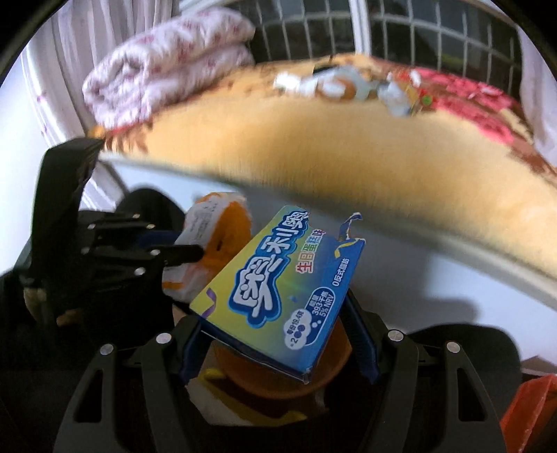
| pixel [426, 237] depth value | 166 mm. |
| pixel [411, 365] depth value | 55 mm. |
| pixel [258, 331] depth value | 76 mm. |
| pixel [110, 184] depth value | 694 mm. |
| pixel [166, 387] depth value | 47 mm. |
